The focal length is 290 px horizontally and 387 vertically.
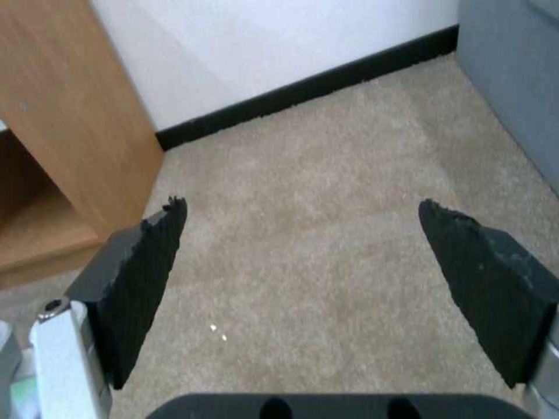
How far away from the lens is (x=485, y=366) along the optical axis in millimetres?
322

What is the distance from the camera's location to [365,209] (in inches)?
19.73

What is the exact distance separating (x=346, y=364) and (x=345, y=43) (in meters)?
0.56

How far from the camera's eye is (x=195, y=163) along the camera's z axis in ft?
2.51

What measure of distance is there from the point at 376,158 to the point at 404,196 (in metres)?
0.10

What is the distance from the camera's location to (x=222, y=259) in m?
0.54

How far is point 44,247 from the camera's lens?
2.066ft

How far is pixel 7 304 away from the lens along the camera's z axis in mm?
667

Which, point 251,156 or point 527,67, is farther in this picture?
point 251,156

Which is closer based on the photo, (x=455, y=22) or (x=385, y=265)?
(x=385, y=265)

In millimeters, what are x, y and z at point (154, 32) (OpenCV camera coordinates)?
(-306, -320, 672)

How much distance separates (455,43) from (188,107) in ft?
2.28

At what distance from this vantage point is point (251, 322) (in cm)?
44.5

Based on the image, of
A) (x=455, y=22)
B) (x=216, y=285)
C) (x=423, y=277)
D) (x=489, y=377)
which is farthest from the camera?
(x=455, y=22)

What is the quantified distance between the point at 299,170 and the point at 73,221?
535mm

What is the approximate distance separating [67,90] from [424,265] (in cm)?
68.8

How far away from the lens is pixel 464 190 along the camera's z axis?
0.46 metres

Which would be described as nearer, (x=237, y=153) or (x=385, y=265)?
(x=385, y=265)

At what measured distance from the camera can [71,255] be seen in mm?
631

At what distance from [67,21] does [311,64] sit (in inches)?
21.17

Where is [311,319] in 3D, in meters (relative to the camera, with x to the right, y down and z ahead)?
(0.045, 0.121, 0.417)

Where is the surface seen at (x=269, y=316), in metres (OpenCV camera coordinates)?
(-0.018, 0.125, 0.440)

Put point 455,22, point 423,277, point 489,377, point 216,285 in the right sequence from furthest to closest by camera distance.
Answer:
1. point 455,22
2. point 216,285
3. point 423,277
4. point 489,377
